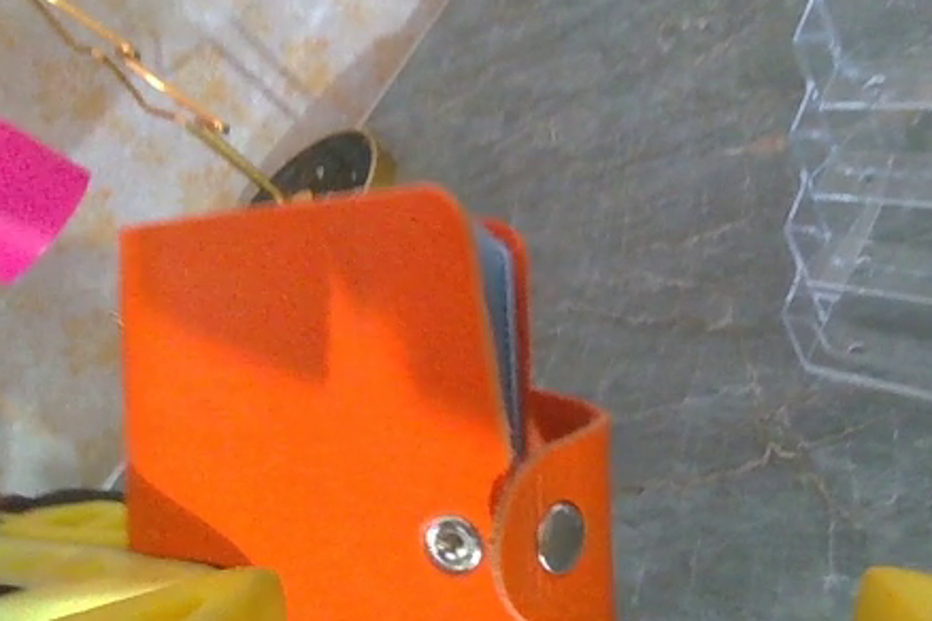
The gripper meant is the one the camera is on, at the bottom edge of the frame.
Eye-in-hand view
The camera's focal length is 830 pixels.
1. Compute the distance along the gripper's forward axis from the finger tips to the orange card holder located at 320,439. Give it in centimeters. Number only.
3
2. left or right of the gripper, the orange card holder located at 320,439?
left
